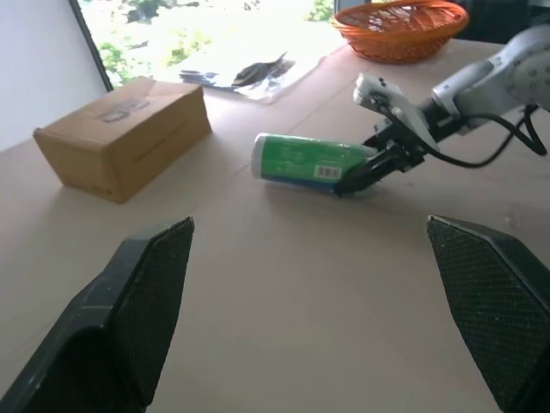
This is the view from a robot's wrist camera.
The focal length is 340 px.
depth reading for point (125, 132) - 16 inches.
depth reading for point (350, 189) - 15 inches.
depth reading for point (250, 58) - 25 inches.
